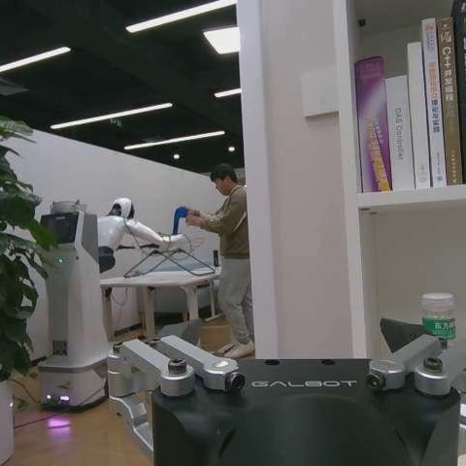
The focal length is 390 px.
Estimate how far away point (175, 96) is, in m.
6.251
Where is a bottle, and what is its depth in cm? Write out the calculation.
Position in the image: (438, 305)
Edge pixels: (422, 320), (454, 320)
Apparent span = 454 - 422 = 32 px
Actual span ≈ 4.0 cm
Depth = focal length · actual span / apparent span = 390 · 4.0 / 32 = 48.8 cm
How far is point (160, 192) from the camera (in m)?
4.972
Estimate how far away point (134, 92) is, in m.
6.637
